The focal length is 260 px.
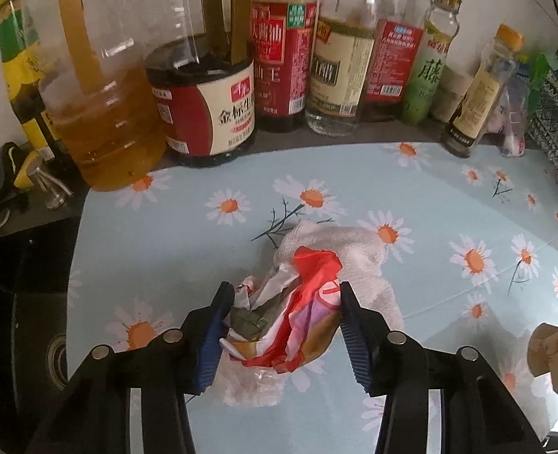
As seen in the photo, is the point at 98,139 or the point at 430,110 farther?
the point at 430,110

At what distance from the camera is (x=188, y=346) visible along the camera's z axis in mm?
75

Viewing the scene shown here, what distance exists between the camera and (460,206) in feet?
0.766

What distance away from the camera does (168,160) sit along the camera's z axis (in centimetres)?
25.3

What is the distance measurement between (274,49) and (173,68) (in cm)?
9.3

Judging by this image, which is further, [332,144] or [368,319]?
[332,144]

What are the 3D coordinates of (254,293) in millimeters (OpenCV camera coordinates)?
(-11, 30, 114)

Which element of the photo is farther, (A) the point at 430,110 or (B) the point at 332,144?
(A) the point at 430,110

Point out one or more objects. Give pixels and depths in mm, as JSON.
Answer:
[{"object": "crumpled wrapper", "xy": [286, 321], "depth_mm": 105}]

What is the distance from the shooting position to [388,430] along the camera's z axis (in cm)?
4.1

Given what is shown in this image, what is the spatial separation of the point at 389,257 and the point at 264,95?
0.197 m

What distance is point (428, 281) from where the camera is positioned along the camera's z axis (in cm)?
18.9

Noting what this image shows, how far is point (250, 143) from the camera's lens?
26.2cm

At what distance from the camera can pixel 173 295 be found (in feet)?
0.591

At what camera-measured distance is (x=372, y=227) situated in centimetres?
21.7

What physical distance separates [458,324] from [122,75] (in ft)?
1.181

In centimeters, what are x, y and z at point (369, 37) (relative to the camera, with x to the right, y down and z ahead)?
(7.8, -16.6, 16.8)

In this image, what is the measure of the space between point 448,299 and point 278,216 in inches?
6.63
